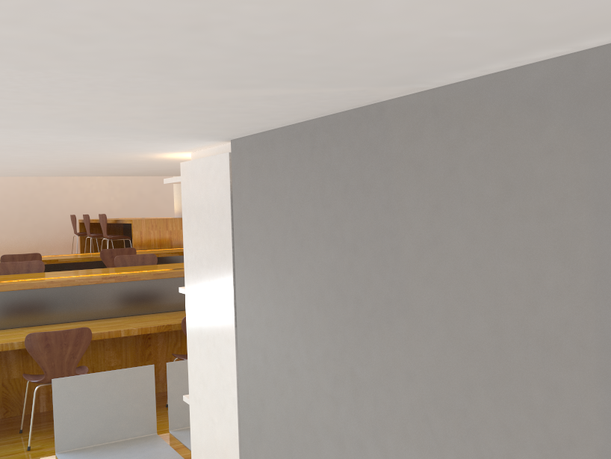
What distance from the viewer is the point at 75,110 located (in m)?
1.06

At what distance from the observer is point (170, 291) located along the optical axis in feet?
16.7

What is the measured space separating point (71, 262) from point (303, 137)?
20.4 feet

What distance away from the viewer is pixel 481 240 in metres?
0.91

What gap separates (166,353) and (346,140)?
4171mm

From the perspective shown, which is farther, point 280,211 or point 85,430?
point 85,430

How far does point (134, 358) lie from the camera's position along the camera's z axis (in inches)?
193

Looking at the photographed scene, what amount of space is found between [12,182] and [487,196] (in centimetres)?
1110

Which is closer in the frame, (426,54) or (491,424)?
(426,54)

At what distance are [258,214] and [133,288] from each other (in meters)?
3.69

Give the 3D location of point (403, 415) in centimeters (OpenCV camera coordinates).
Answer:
(16, 30, 107)

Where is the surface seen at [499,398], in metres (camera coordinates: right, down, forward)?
(0.26, 0.23, 0.89)

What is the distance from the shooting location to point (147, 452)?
2.83 m

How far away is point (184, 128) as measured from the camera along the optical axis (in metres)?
1.34

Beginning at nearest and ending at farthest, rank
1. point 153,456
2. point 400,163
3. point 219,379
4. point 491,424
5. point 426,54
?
point 426,54
point 491,424
point 400,163
point 219,379
point 153,456

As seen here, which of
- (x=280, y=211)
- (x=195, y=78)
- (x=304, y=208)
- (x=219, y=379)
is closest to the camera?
(x=195, y=78)

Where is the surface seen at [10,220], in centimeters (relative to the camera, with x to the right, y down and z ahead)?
(-486, -15, 1074)

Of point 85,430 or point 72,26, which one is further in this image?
point 85,430

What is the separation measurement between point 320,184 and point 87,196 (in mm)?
10823

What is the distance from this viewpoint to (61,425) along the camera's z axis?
2.85 metres

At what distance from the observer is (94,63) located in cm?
74

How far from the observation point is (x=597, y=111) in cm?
75

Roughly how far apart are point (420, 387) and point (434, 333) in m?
0.10
